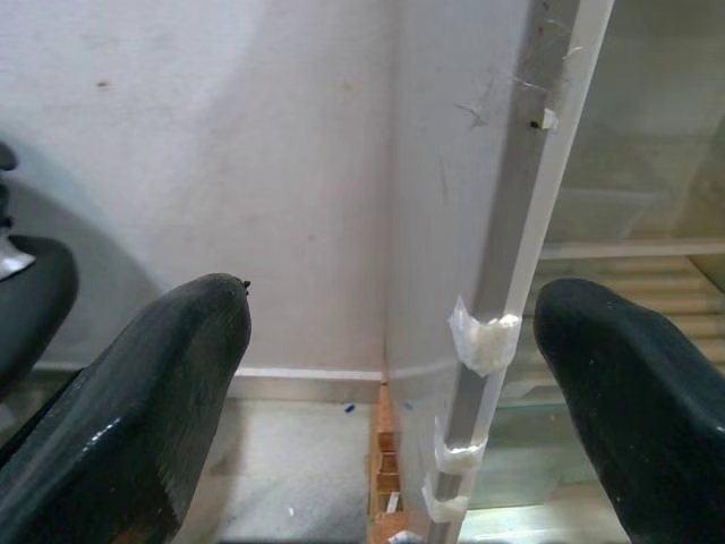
> Is point column 346, row 483 nearer the camera than point column 616, row 362, or is it the reverse?
It looks like point column 616, row 362 is nearer.
> How far off is point column 347, row 501 from whoever took this picture?
I'd estimate 835 mm.
> How far off is point column 297, row 486 from whoever took this picture?
Its depth is about 852 mm.
